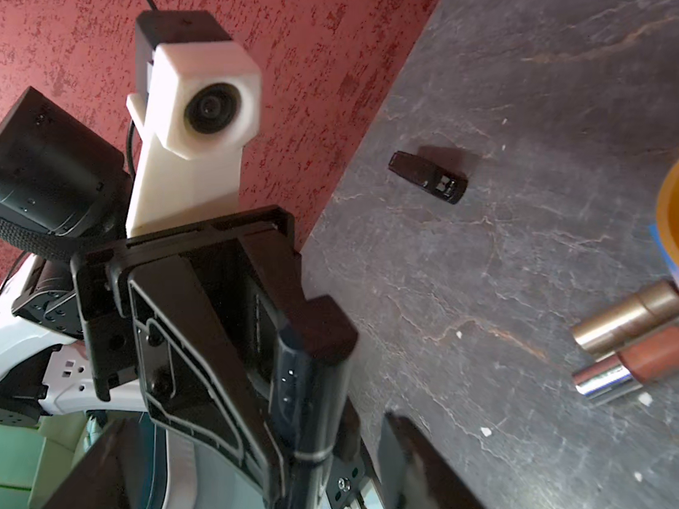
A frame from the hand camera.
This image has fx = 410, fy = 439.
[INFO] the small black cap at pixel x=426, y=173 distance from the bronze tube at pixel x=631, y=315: 0.212 m
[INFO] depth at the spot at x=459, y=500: 0.079 m
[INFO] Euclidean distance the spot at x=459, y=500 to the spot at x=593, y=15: 0.476 m
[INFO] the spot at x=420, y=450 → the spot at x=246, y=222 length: 0.124 m
